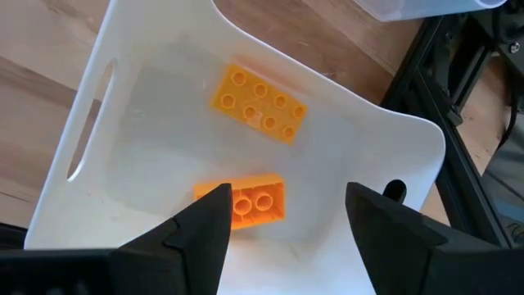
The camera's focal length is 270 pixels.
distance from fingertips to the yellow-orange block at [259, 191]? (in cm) Roughly 8.6 centimetres
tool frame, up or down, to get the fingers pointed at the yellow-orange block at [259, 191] Down
